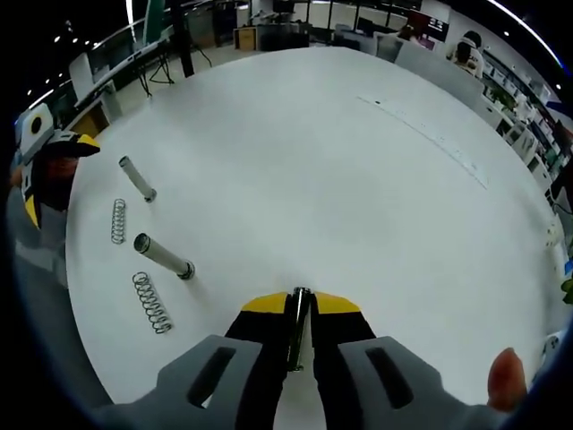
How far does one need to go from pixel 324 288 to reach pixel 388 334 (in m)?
0.062

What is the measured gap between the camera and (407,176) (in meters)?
0.188

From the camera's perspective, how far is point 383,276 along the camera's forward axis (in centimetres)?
13.0

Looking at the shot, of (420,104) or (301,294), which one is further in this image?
(420,104)

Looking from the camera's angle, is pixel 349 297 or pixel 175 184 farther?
pixel 175 184

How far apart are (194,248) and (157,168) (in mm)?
134

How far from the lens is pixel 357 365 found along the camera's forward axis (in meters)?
0.044

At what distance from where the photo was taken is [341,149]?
205mm

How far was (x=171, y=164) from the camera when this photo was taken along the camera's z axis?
0.628 ft

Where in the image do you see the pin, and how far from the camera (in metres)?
(298,327), 0.103 metres

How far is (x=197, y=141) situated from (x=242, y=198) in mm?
122

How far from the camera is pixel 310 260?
13.7 centimetres

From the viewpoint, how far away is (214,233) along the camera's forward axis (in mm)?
147

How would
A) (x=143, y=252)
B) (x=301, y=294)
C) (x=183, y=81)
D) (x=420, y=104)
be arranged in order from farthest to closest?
(x=183, y=81) > (x=420, y=104) > (x=301, y=294) > (x=143, y=252)

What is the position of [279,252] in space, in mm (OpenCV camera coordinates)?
(-11, 29, 140)

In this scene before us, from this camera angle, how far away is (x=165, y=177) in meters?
0.180

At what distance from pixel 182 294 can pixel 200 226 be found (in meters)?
0.060

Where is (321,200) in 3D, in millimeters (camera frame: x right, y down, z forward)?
(25, -11, 166)
